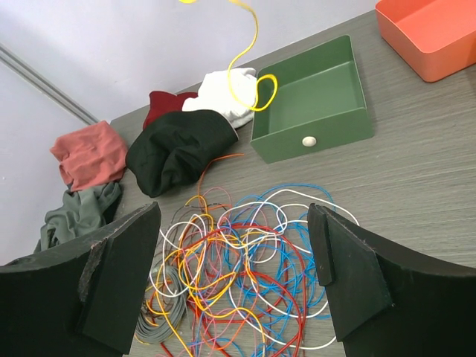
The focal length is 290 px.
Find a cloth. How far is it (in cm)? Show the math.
Pixel: (90, 154)
Endpoints: (59, 169), (125, 144)
Size in the image = √((125 − 59)² + (169 − 144)²) = 71 px
Actual size ≈ 17.5 cm
Depth = focal length × actual size ÷ size in the image = 290 × 17.5 ÷ 71 = 71.5 cm
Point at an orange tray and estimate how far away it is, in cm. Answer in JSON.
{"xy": [432, 33], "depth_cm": 48.5}
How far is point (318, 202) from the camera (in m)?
0.43
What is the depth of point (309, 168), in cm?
47.4
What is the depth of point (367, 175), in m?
0.42
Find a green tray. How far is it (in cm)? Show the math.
Pixel: (317, 104)
Endpoints: (256, 112), (361, 85)
Size in the image = √((361 − 256)² + (112 − 85)²) = 108 px
Actual size ≈ 19.0 cm
Depth = focal length × actual size ÷ size in the image = 290 × 19.0 ÷ 108 = 51.0 cm
